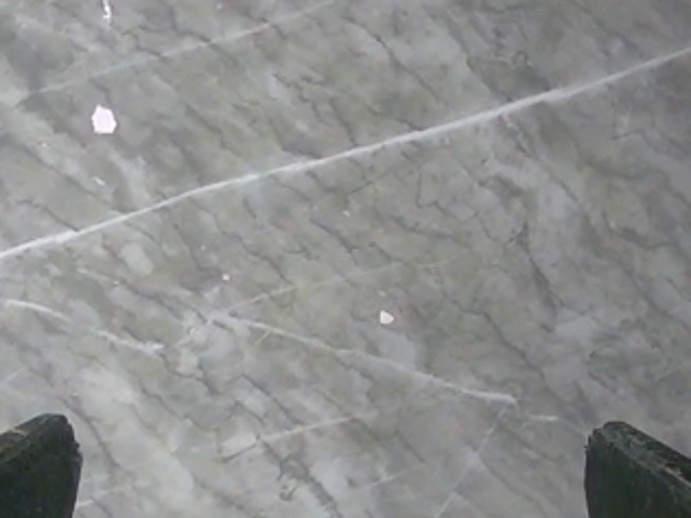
Checking: how far is the spot at pixel (215, 344) from my camera right now? Round it. Use a full sentence. Relative to the camera, the spot at pixel (215, 344) sits at a depth of 10 inches.
Checking: how far is the spot at pixel (101, 438) from my camera right now? Round it. Use a full sentence. Relative to the camera, the spot at pixel (101, 438) sits at a depth of 10 inches.
Checking: how far is the spot at pixel (136, 398) from my camera right now? Round it. Use a full sentence. Relative to the camera, the spot at pixel (136, 398) sits at a depth of 10 inches.
Checking: how far is the spot at pixel (276, 451) from my camera right now? Round it. Use a full sentence. Relative to the camera, the spot at pixel (276, 451) sits at a depth of 10 inches.
Checking: how far is the spot at pixel (294, 464) from my camera right now? Round it. Use a full sentence. Relative to the camera, the spot at pixel (294, 464) sits at a depth of 10 inches.
Checking: how far is the spot at pixel (425, 357) from my camera right now? Round it. Use a full sentence. Relative to the camera, the spot at pixel (425, 357) sits at a depth of 10 inches.
Give me the range from the camera to the spot at pixel (95, 311). Round it. Use a full sentence. The z-distance from the camera to the spot at pixel (95, 311) is 10 inches.
How far is the spot at pixel (294, 464) away from the spot at pixel (136, 398)? Round it. Use a full sentence. The actual distance between the spot at pixel (294, 464) and the spot at pixel (136, 398) is close to 2 inches.
